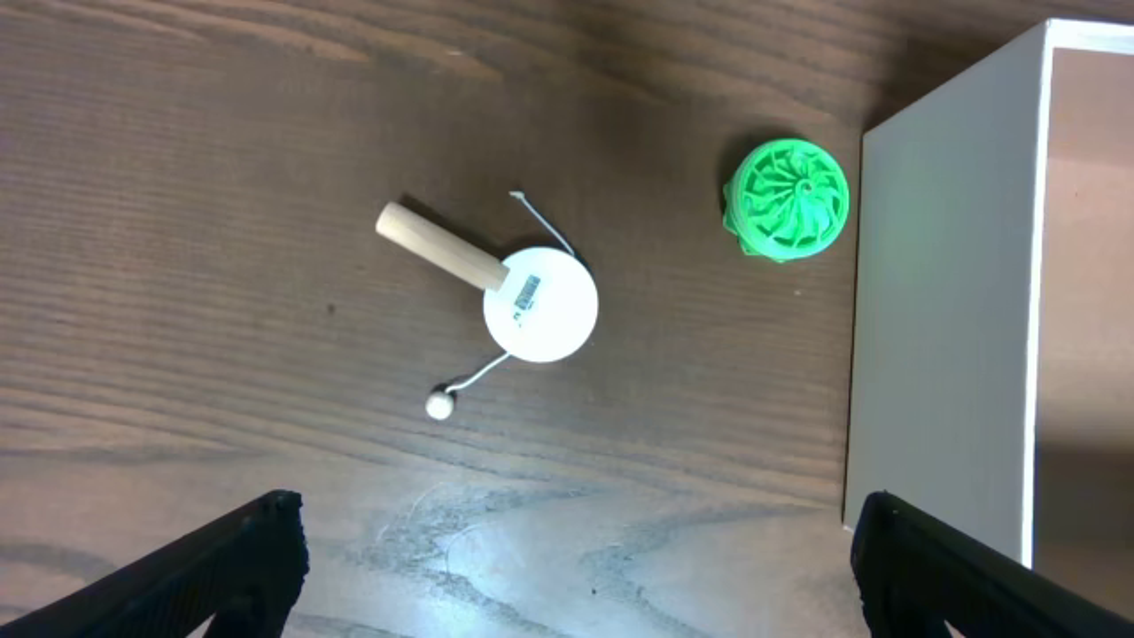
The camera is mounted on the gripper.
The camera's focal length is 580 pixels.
[request] Width across the green spoked wheel toy at column 785, row 192, please.
1) 52 millimeters
2) 104 millimeters
3) 26 millimeters
[reply] 1)
